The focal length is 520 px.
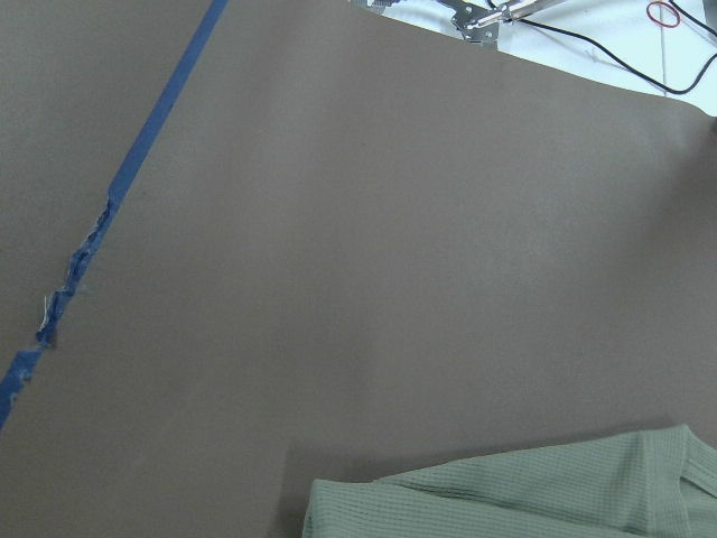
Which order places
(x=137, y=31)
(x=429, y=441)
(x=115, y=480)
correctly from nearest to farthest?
(x=115, y=480) → (x=429, y=441) → (x=137, y=31)

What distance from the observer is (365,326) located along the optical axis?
27.3 cm

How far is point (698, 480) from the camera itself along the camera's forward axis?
26.7cm

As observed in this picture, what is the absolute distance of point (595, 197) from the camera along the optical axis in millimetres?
335

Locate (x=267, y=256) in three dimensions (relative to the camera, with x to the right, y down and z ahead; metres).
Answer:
(-0.049, -0.009, 0.280)

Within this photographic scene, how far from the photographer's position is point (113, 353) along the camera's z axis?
0.807ft

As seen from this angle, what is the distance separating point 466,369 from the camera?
272mm

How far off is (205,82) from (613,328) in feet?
0.932

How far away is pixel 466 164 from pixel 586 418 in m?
0.164

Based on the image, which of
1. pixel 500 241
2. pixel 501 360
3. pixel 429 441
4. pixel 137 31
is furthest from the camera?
pixel 137 31

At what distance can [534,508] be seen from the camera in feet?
0.817

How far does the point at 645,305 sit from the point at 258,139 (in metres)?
0.250

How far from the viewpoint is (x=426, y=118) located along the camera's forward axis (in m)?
0.340

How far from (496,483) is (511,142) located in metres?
0.212

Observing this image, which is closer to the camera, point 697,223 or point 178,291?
point 178,291

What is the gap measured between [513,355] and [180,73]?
26.0 cm

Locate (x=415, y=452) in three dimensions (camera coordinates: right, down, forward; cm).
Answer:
(2.7, 8.6, 25.0)

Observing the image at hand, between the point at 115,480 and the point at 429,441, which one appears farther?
the point at 429,441

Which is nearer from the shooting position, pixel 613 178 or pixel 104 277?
pixel 104 277

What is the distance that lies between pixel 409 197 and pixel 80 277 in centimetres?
18.3

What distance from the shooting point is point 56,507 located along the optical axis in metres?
0.216

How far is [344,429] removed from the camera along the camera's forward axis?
24.9 centimetres

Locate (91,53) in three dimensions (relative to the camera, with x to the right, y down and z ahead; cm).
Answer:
(-16.4, -13.4, 31.9)
